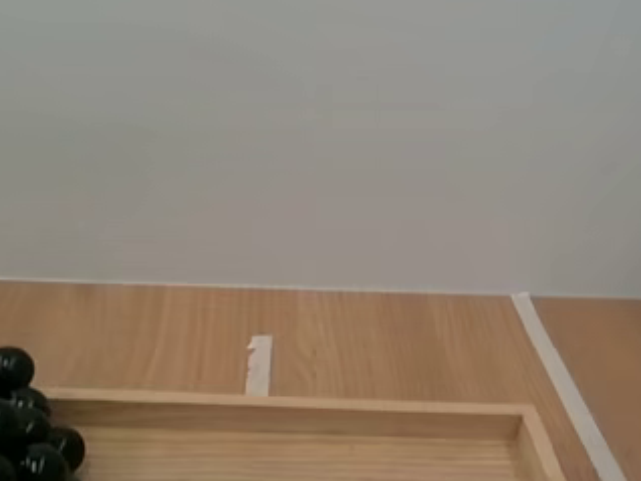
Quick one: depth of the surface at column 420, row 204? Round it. 48 centimetres, roughly.
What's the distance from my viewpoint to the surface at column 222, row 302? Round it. Depth: 48 centimetres.
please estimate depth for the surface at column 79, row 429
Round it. Looks like 35 centimetres.
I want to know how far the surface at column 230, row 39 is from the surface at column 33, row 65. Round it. The distance is about 11 centimetres.
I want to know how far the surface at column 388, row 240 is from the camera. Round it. That's 49 centimetres.
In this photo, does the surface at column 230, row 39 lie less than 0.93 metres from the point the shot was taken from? yep
